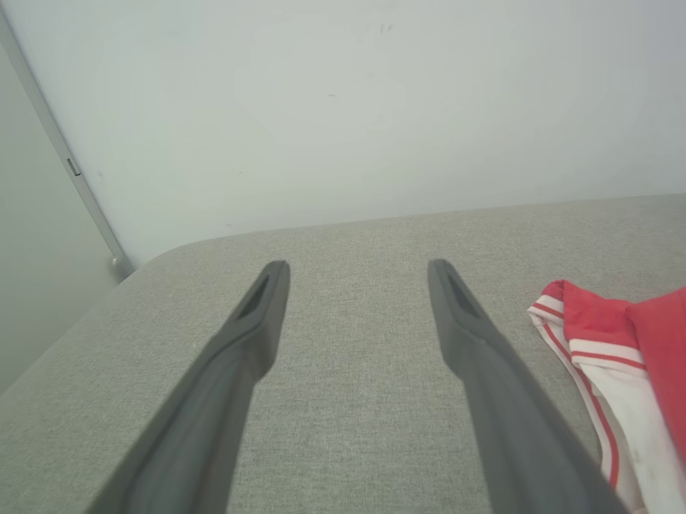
Query: Can you tell how far the spot at column 50, row 73 is from the camera?
Result: 67.6cm
Query: Find the distance between the spot at column 18, row 483 and the camera.
Result: 24.6cm
Query: Can you tell if the spot at column 621, row 130 is more than 100cm away from the camera? True or false?
Result: False
Query: So how far away from us is the spot at column 592, row 343 in this picture?
Result: 21.0cm
Query: Pick the farther one: the spot at column 596, row 165 or the spot at column 617, row 358.
Result: The spot at column 596, row 165
Query: What's the camera depth reading for the spot at column 223, row 193?
Result: 76.4cm
Query: How far from the spot at column 50, row 73 is the spot at column 223, row 193?
Result: 38.5cm
